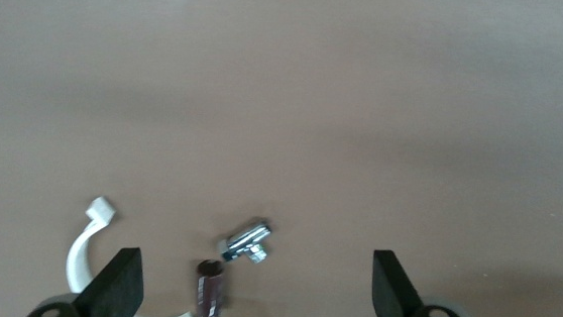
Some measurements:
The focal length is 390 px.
Would the brown cylinder remain out ahead of the end effector after it moves 320 mm forward? nope
For the next grasp on the brown cylinder, shift left or shift right? left
